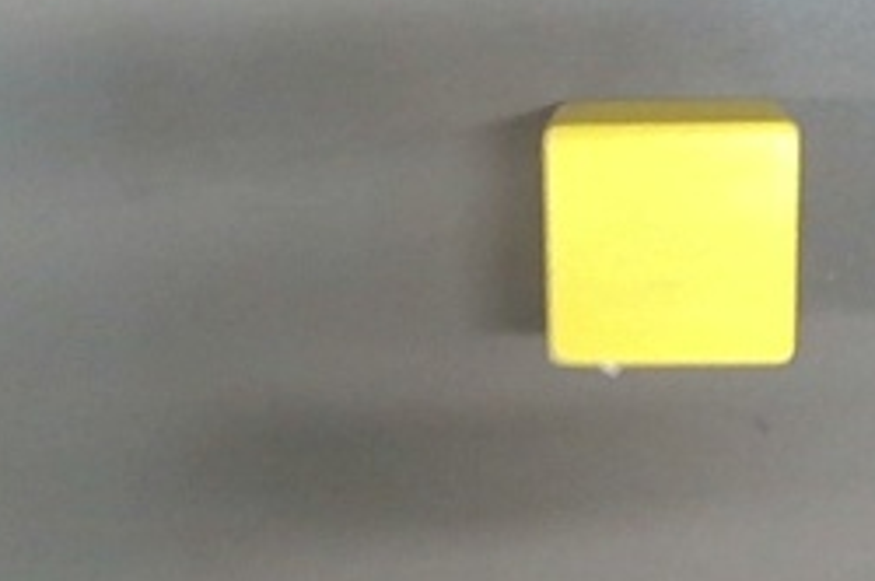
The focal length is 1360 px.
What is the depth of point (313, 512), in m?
0.337
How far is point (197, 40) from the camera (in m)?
0.313
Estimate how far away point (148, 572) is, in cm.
34.1
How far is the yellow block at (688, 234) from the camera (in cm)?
26.8
